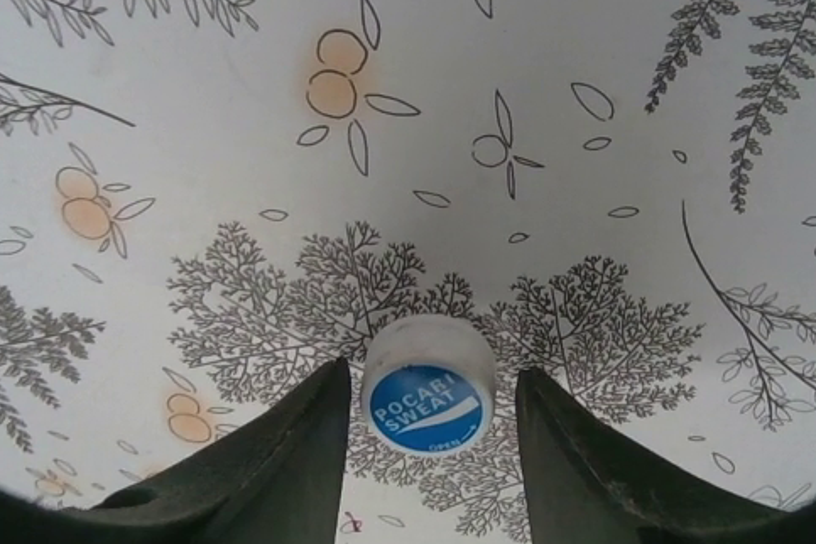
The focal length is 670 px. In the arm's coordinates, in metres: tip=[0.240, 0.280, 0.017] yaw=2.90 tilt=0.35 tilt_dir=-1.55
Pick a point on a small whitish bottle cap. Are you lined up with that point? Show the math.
Small whitish bottle cap: at (429, 367)
Spot straight below the gripper: (431, 378)
Error right in the picture ≈ 0.001 m
Error up in the picture ≈ 0.012 m
Picture right, in the arm's axes = (cos(yaw), sin(yaw)) = (cos(2.90), sin(2.90)) = (-0.971, 0.239)
Picture up, in the arm's axes = (-sin(yaw), cos(yaw)) = (-0.239, -0.971)
Move = error right * picture right + error up * picture up = 0.001 * (-0.971, 0.239) + 0.012 * (-0.239, -0.971) = (-0.004, -0.011) m
Goal = tip + move = (0.240, 0.280) + (-0.004, -0.011) = (0.236, 0.269) m
Distance to move = sqrt((-0.004)^2 + (-0.011)^2) = 0.012 m
Lined up (within 0.02 m)? 0.012 < 0.02, so yes
